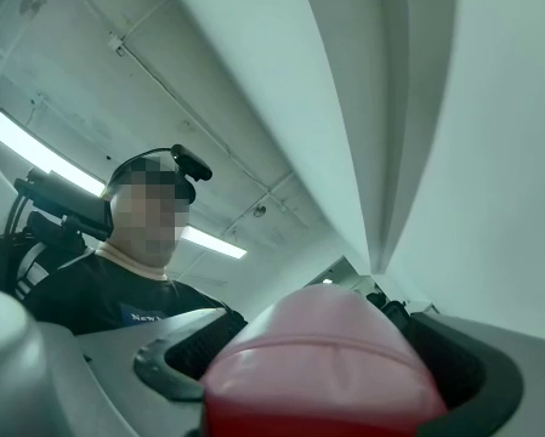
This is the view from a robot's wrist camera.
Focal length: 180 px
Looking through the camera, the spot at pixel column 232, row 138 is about 6.1 ft away.
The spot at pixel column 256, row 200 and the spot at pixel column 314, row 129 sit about 7.7 ft from each other.
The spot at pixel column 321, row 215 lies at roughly 11.9 ft from the camera.
